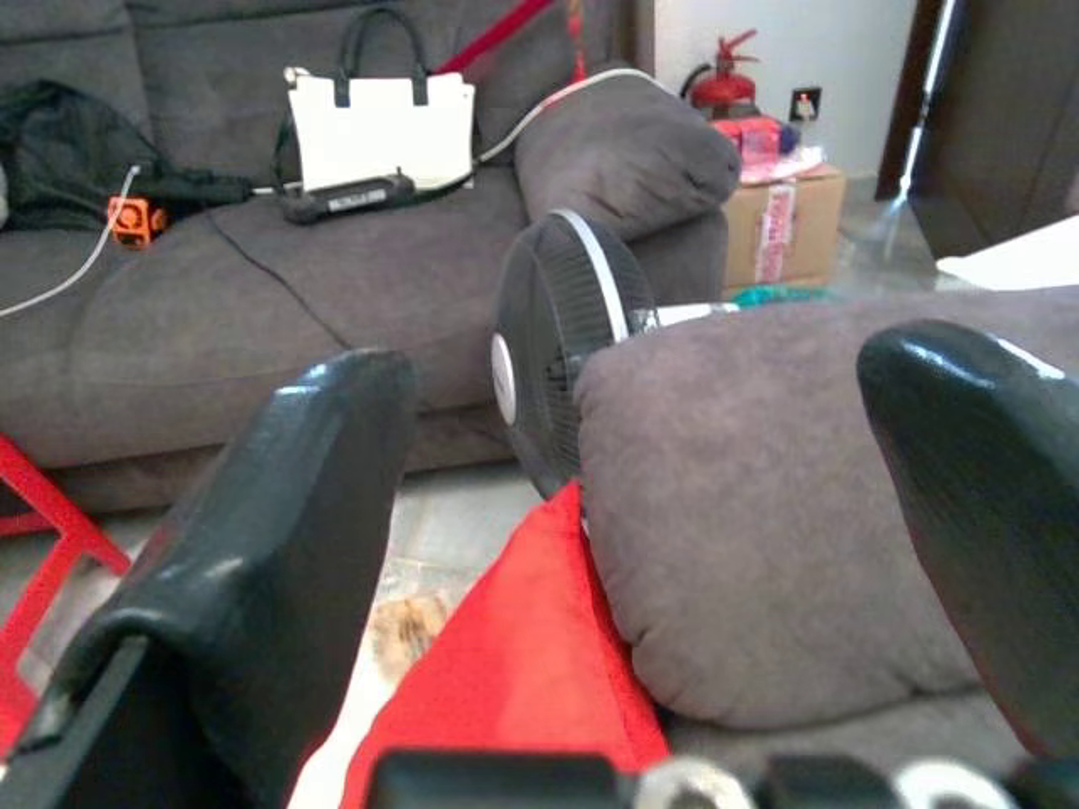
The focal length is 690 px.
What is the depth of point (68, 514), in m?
1.024
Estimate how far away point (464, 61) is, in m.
1.161
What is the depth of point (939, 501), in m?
0.084
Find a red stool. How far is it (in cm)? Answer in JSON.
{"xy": [54, 513], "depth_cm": 100.5}
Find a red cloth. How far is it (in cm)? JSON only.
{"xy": [526, 669], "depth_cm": 41.3}
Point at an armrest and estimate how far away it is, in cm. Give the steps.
Location: (619, 152)
Edges: (525, 195), (710, 126)
Apparent span = √((710 − 525)² + (195 − 126)²) = 197 px
True span ≈ 26.7 cm
Depth = focal length × true span / apparent span = 690 × 26.7 / 197 = 93.5 cm
